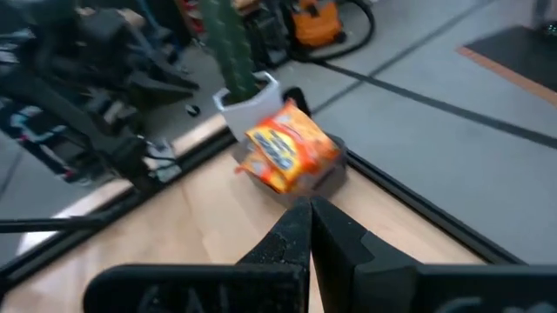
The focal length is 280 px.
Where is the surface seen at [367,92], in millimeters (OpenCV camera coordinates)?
(673, -503, 2150)

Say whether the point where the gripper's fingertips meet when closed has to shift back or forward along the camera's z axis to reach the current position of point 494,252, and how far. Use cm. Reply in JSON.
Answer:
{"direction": "forward", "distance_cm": 22.3}

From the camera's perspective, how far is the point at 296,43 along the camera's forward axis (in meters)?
3.11

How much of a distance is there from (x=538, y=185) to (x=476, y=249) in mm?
1252

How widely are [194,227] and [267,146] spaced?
8.91 inches

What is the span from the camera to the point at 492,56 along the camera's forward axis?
1.97m

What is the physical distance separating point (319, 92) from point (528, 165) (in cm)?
147.8

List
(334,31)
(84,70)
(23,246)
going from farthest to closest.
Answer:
(334,31), (23,246), (84,70)

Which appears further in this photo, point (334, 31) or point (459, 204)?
point (334, 31)

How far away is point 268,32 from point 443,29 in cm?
163.5

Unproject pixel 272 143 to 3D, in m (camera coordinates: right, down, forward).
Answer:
(-0.011, -0.026, 0.476)

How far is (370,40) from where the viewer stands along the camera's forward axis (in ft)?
9.08

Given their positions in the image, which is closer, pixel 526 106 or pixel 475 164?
pixel 475 164

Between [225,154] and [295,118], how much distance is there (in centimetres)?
25.6

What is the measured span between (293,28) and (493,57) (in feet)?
5.89

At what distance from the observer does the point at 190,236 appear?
0.54 metres

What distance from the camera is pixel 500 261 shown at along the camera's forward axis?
1.067ft

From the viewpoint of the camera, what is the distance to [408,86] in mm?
2042

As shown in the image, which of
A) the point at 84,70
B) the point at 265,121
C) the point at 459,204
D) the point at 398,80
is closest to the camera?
the point at 84,70

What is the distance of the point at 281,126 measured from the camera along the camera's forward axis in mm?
492

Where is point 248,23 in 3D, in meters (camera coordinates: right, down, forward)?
(-0.308, -1.332, 2.779)

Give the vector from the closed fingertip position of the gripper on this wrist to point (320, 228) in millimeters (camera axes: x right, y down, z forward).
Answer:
(2, 2, -26)

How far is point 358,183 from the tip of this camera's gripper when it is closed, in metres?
0.40

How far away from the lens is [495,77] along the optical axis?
180.1 cm

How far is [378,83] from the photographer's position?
2201 millimetres

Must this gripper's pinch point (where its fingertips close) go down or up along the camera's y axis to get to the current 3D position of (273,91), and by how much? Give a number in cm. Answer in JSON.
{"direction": "up", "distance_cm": 15.1}
